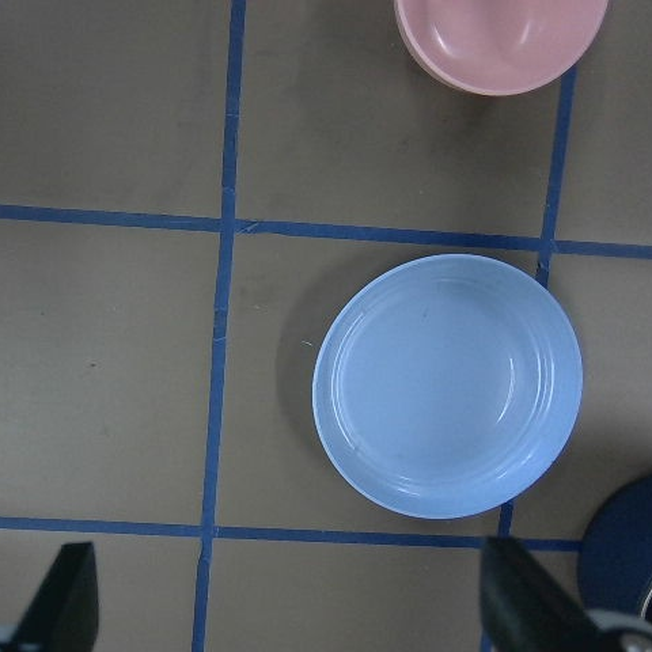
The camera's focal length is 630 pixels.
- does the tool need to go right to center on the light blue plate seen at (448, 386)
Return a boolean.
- true
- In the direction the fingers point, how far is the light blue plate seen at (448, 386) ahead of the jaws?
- ~12.7 inches
